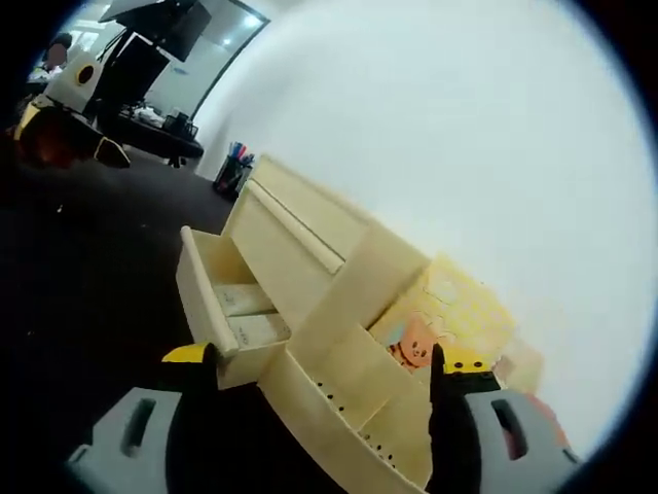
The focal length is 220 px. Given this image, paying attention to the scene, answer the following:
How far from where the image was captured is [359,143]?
383 millimetres

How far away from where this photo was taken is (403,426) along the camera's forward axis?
12.2 cm

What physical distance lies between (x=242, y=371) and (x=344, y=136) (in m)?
0.432

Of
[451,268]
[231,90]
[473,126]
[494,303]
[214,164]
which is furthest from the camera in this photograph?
[231,90]

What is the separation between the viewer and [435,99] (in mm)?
295

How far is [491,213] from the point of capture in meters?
0.230

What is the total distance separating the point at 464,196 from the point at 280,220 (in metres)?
0.257

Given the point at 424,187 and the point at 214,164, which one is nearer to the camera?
the point at 424,187

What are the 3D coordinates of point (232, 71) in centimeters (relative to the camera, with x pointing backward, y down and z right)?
(-130.4, -152.1, -81.1)

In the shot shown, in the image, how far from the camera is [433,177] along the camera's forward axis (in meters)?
0.289

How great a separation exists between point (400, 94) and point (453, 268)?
14.21 inches

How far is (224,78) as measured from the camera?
4.605 feet

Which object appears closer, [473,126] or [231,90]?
[473,126]

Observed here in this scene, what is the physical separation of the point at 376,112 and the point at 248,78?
1.050 m

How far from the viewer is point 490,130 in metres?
0.233

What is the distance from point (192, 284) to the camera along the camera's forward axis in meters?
0.128

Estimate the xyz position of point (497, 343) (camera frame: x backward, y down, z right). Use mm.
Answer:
(-134, 85, 151)
